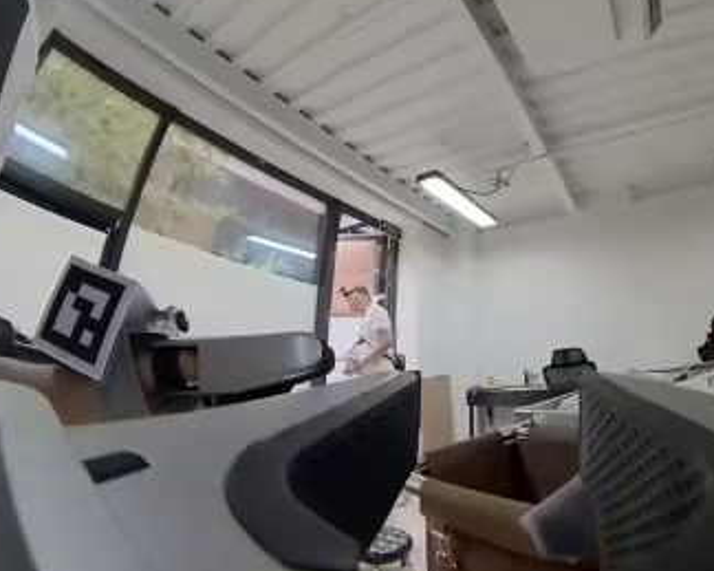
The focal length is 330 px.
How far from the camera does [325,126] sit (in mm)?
2654

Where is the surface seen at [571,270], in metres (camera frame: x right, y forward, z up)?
(2.288, 3.115, 0.073)

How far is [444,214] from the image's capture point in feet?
12.734

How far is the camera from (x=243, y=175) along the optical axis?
109.05 inches

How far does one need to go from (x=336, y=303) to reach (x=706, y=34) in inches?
144.81

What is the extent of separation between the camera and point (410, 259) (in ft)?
12.324

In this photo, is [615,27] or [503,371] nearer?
[615,27]

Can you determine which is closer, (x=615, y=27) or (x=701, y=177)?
(x=615, y=27)

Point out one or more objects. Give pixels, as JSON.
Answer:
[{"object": "cloth", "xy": [560, 519]}]

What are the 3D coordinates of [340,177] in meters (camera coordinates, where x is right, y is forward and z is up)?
(-0.183, 2.989, 0.949)

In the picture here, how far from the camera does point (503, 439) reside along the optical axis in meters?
0.558

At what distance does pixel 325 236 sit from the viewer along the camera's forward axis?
3.260 m

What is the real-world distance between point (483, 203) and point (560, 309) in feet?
4.891

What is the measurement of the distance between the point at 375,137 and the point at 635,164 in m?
2.588

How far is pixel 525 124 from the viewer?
6.117 ft

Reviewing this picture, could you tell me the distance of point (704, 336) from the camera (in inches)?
81.82

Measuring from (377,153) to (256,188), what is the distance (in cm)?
108.8

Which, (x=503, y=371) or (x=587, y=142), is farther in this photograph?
(x=503, y=371)
